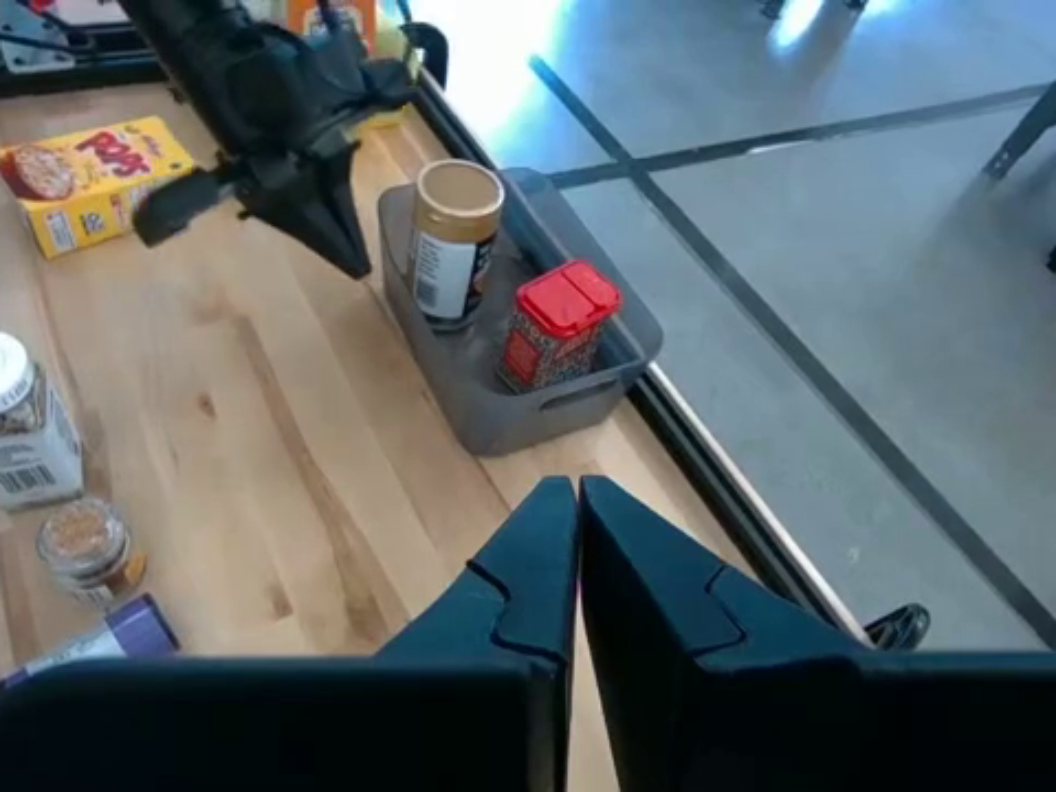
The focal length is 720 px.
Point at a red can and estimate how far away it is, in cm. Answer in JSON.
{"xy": [566, 300], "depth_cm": 46.6}
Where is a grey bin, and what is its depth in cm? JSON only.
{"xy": [504, 419], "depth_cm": 44.5}
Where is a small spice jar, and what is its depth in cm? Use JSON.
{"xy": [89, 553], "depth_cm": 34.4}
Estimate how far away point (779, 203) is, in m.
2.28
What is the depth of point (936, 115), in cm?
287.2
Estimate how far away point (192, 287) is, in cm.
52.0
